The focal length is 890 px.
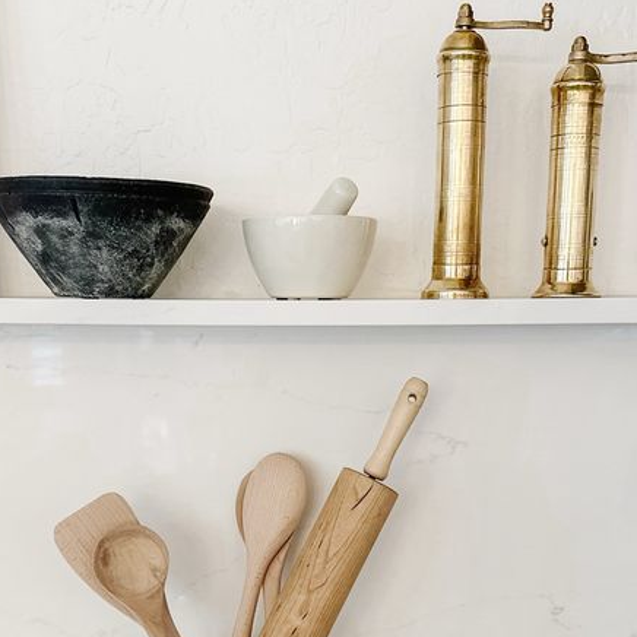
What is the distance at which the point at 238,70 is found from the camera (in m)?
0.92

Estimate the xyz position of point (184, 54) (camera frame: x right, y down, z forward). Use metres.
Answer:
(-0.14, -0.27, 0.92)

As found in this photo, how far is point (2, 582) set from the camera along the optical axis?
37.2 inches

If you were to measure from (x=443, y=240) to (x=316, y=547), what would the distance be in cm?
32

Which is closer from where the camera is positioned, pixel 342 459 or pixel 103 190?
pixel 103 190

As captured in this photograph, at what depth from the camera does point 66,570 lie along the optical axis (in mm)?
943

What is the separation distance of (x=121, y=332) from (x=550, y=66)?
52 cm

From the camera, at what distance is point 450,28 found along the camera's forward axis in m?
0.92

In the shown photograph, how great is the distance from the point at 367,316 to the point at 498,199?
226mm

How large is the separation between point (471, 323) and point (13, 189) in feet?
1.39

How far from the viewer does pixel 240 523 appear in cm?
92

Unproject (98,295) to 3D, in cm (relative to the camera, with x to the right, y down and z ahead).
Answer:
(-20, -2, 81)

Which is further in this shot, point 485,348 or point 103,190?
point 485,348

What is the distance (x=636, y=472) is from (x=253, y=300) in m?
0.45

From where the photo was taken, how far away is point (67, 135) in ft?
3.01

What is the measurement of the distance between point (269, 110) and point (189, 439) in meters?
0.35

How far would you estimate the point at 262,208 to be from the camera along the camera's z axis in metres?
0.93

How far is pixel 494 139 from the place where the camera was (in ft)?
3.05

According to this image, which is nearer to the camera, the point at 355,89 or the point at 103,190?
the point at 103,190

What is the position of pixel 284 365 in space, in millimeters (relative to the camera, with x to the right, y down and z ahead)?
(-37, 51, 937)

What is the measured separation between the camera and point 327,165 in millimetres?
926
